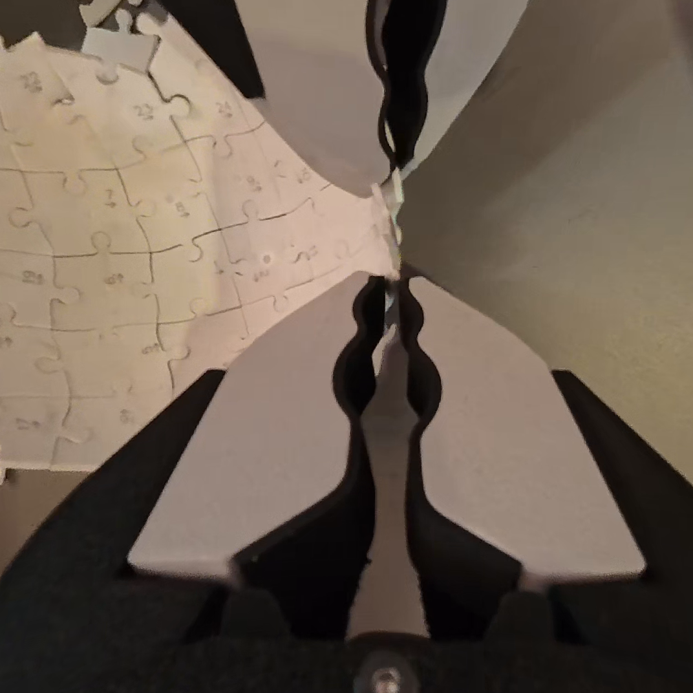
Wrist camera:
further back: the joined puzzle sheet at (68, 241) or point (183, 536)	the joined puzzle sheet at (68, 241)
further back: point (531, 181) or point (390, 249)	point (531, 181)
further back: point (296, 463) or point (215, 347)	point (215, 347)
